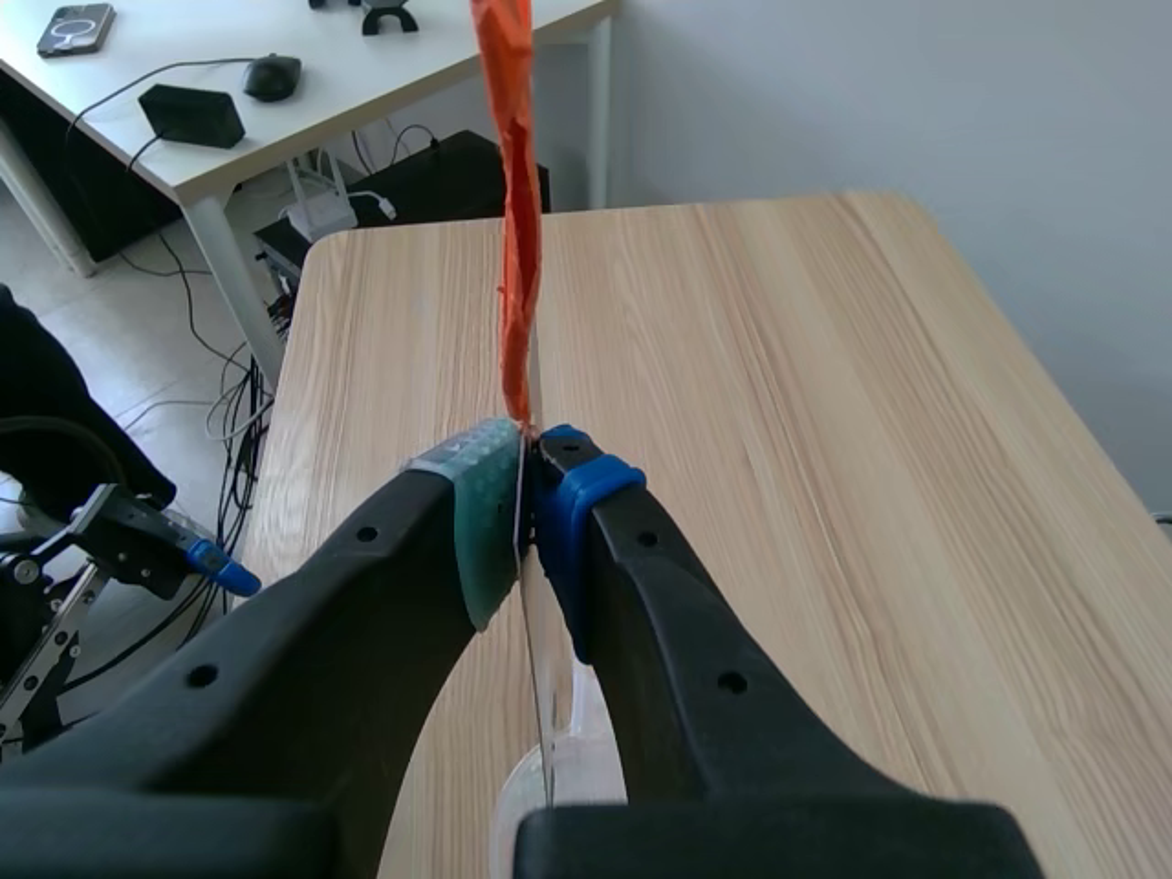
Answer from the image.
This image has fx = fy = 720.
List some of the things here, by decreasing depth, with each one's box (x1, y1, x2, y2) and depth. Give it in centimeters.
1. white power adapter: [286, 154, 359, 244]; 113.8 cm
2. white desk: [0, 0, 619, 386]; 89.8 cm
3. black computer mouse: [244, 55, 302, 103]; 85.3 cm
4. black box: [139, 84, 245, 148]; 77.5 cm

